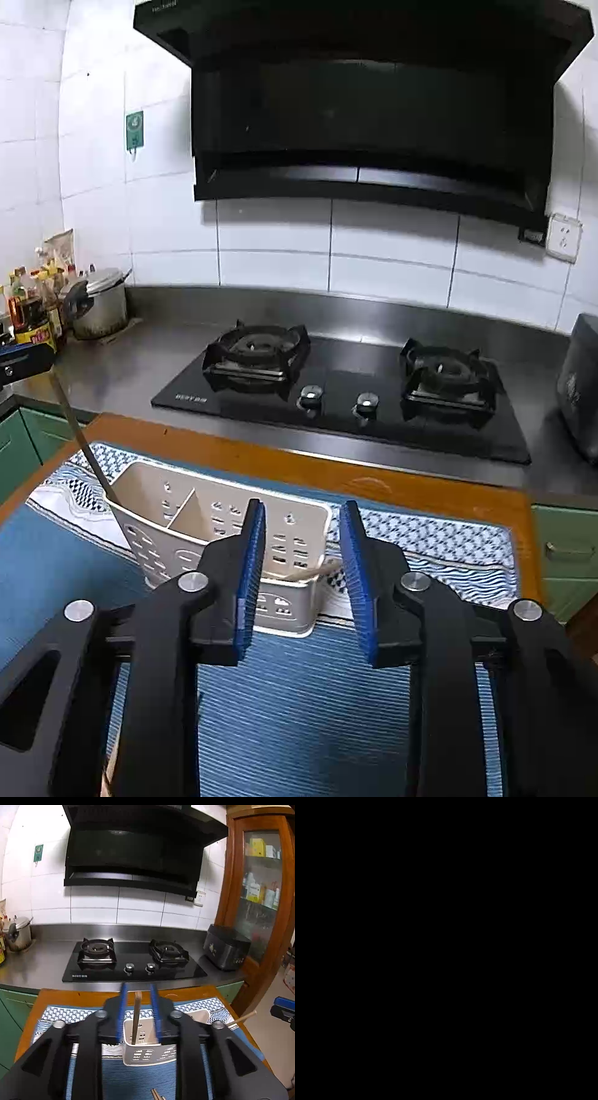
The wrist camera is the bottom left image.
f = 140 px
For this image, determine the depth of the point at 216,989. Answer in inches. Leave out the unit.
23.6
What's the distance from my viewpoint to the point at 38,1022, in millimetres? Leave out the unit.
292
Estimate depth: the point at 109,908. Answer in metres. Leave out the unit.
0.885
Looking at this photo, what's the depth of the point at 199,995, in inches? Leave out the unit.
21.7
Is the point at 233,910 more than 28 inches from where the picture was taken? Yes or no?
yes
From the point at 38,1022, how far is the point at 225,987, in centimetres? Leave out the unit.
91.7
